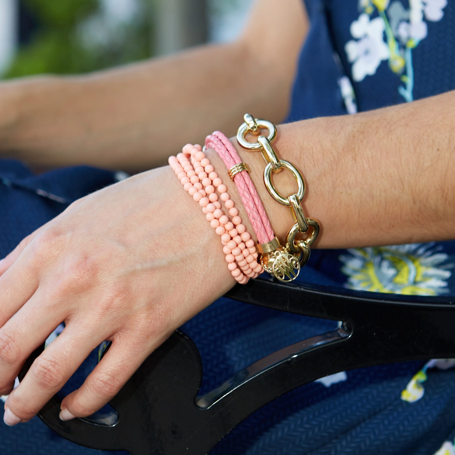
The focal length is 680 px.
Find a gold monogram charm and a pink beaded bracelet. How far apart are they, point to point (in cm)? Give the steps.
Gold monogram charm: at (281, 264), depth: about 28.9 cm
Pink beaded bracelet: at (214, 212), depth: about 28.8 cm
Difference across the image: about 3.6 cm
Depth difference = 28.9 - 28.8 = 0.1 cm
Total distance = sqrt(difference across the image^2 + depth difference^2) = sqrt(3.6^2 + 0.1^2) = 3.6 cm
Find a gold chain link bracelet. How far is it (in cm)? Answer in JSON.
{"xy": [293, 246], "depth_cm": 29.7}
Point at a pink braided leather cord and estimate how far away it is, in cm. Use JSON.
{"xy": [243, 186], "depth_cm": 29.0}
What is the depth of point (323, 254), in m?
0.375
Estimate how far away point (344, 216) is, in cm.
30.7
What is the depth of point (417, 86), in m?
0.370
